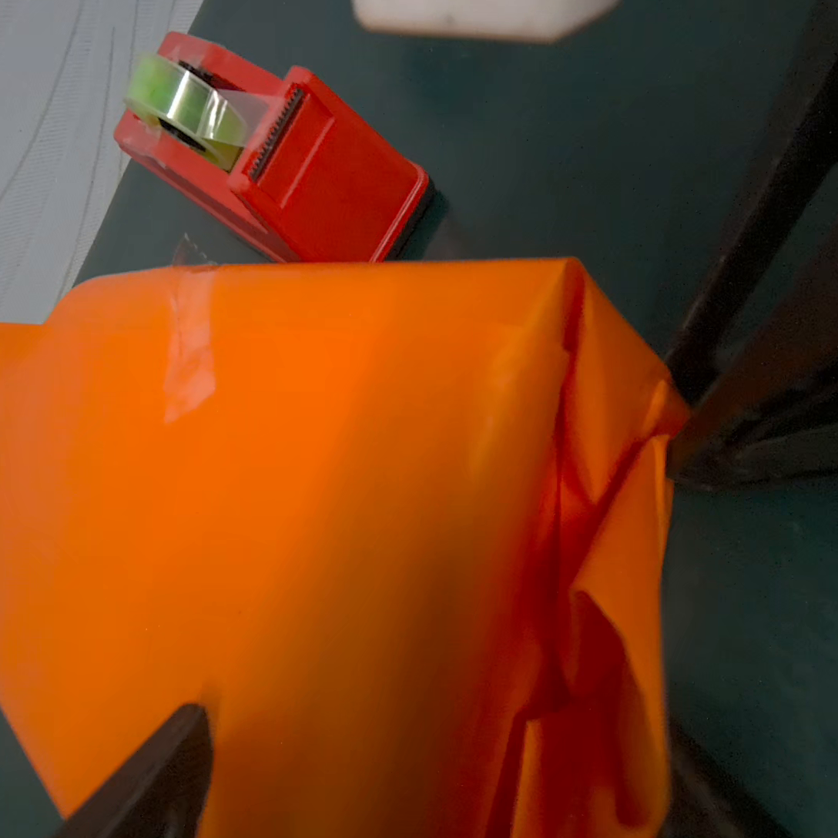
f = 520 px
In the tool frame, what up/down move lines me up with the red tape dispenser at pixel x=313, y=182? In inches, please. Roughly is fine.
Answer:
3 up
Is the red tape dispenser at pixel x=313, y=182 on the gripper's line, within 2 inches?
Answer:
No.
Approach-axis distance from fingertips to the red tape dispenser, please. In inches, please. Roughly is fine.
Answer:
6
